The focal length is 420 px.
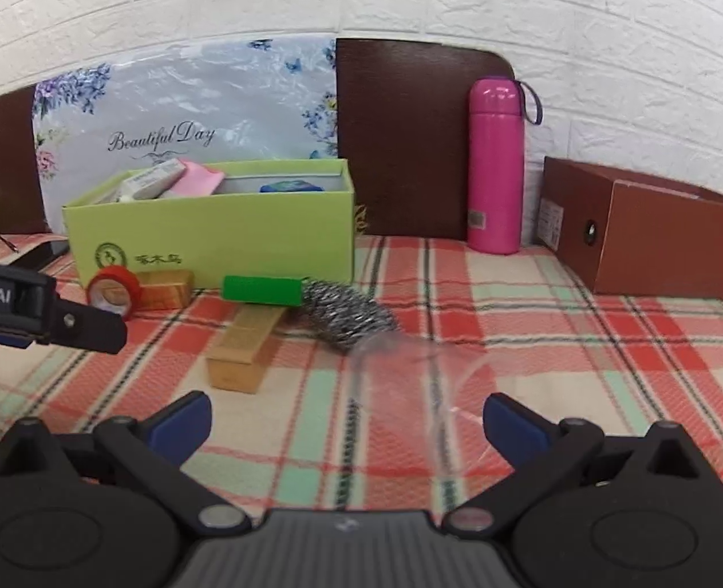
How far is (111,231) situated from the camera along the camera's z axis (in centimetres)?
33.8

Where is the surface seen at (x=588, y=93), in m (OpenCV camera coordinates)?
(0.297, -0.259, 0.453)

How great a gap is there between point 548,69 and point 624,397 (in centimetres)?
41.0

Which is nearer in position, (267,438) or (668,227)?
(267,438)

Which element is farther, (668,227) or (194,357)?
(668,227)

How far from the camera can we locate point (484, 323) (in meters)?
0.330

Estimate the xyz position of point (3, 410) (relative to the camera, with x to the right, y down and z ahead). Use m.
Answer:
(-0.238, 0.079, 0.201)

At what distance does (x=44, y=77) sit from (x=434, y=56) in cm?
59.8

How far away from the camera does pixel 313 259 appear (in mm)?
368

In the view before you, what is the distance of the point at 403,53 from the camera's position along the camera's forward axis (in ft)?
1.437

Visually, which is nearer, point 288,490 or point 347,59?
point 288,490

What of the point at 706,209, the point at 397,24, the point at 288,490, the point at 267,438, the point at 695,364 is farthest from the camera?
the point at 397,24

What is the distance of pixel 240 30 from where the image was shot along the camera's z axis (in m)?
0.453

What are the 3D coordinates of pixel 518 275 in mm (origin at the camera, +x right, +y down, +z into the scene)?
(155, -18, 401)

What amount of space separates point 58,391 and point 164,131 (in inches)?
15.25

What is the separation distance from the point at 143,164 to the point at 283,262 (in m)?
0.309

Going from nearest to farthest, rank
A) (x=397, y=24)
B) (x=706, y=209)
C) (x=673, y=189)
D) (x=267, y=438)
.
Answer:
(x=267, y=438)
(x=706, y=209)
(x=397, y=24)
(x=673, y=189)

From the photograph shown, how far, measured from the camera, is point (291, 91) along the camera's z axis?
0.463m

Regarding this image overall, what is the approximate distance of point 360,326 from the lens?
28.0 cm

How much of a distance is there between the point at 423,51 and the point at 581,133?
0.761 feet

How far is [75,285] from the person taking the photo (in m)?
0.373

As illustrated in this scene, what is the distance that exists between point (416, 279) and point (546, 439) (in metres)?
0.308

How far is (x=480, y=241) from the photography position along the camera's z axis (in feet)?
1.517
